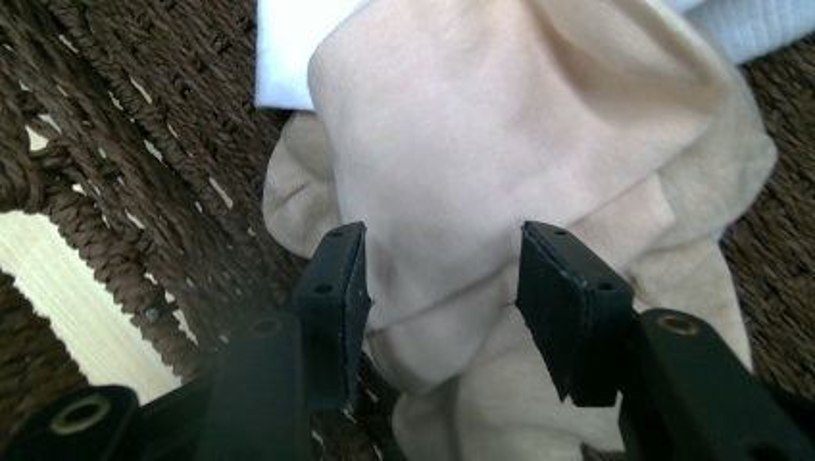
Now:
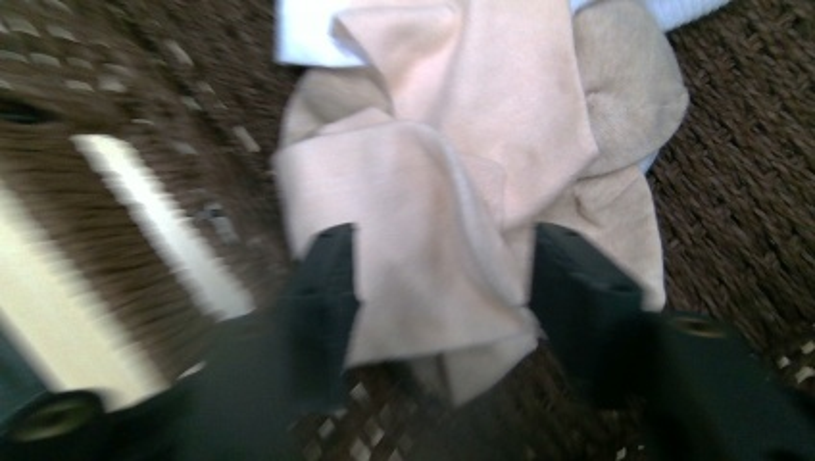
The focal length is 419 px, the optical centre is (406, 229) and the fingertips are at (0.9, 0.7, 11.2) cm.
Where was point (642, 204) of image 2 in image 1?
[719, 286]
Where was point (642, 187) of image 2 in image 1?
[718, 263]
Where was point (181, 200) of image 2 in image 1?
[123, 293]
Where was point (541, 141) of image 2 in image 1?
[600, 210]
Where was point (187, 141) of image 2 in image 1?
[133, 211]
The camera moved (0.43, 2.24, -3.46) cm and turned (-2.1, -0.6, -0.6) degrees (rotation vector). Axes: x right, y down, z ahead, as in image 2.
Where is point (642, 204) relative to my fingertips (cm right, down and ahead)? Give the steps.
Match in image 1: (719, 286)
Lens distortion: small
Without the rotation = (719, 286) rotated by (2.1, 0.6, 0.6) degrees = (724, 274)
Parallax in x = 724 − 642 = 82 px
Pixels from centre = 724 − 406 = 318 px
Depth = (focal length × move right − pixels from centre × move ahead) / parallax = (419 × 0.43 − 318 × (-3.46)) / 82 = (180.17 − (-1100.28)) / 82 = 1280.45 / 82 = 15.6 cm
Right of the camera = (x − centre x) × depth / focal length = (642 − 406) × 15.6 / 419 = 8.8 cm
Down from the camera = (y − centre y) × depth / focal length = (204 − 229) × 15.6 / 419 = -0.9 cm
Offset = (right, down, depth) − fingertips = (8.8, -0.9, 15.6) − (0.9, 0.7, 11.2) = (7.9, -1.6, 4.4) cm
If I closed now, would that point be between the fingertips? no
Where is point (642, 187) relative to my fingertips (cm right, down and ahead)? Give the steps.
Match in image 1: (718, 263)
Lens distortion: small
Without the rotation = (718, 263) rotated by (2.1, 0.6, 0.6) degrees = (724, 251)
Parallax in x = 724 − 642 = 82 px
Pixels from centre = 724 − 406 = 318 px
Depth = (focal length × move right − pixels from centre × move ahead) / parallax = (419 × 0.43 − 318 × (-3.46)) / 82 = (180.17 − (-1100.28)) / 82 = 1280.45 / 82 = 15.6 cm
Right of the camera = (x − centre x) × depth / focal length = (642 − 406) × 15.6 / 419 = 8.8 cm
Down from the camera = (y − centre y) × depth / focal length = (187 − 229) × 15.6 / 419 = -1.6 cm
Offset = (right, down, depth) − fingertips = (8.8, -1.6, 15.6) − (0.9, 0.7, 11.2) = (7.9, -2.3, 4.4) cm
If I closed now, would that point be between the fingertips? no
